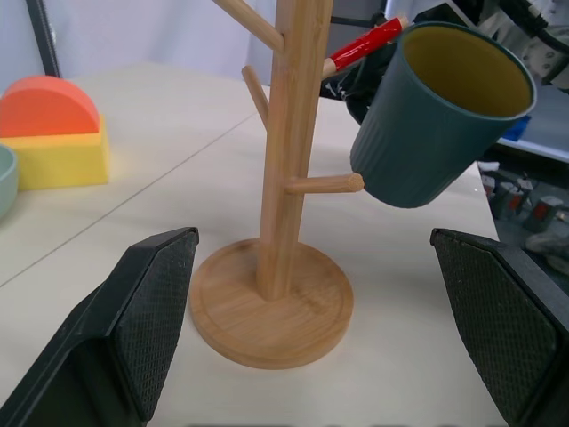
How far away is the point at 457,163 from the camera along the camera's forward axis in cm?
20.9

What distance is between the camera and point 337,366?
24.3cm

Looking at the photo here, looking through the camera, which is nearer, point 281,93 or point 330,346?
point 281,93

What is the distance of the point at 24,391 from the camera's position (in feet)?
0.170

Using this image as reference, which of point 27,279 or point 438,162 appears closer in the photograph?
point 438,162

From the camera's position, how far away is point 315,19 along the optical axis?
0.573ft

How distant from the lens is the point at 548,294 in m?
0.063

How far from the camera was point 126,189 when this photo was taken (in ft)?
1.303

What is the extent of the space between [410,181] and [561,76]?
197 mm

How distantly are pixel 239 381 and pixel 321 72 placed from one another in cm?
19.6

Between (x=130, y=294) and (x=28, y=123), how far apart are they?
0.402m

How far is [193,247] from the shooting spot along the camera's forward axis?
100 millimetres

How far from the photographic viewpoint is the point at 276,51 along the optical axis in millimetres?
182

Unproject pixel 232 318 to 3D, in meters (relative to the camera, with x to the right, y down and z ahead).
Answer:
(-0.038, 0.075, 0.255)

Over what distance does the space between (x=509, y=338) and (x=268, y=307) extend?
21.3 cm

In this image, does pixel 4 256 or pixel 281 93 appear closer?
pixel 281 93

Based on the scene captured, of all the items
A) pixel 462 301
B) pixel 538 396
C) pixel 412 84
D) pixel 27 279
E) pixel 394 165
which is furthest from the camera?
pixel 27 279

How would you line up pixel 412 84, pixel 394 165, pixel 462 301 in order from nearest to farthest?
pixel 462 301 < pixel 412 84 < pixel 394 165

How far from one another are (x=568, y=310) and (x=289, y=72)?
0.164m

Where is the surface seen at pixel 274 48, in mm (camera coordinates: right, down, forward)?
(-5, -87, 181)

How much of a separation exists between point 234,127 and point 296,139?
1.279ft

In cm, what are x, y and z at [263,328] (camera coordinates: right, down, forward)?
(-1.5, 8.1, 25.1)

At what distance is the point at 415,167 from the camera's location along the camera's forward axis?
21.7 cm
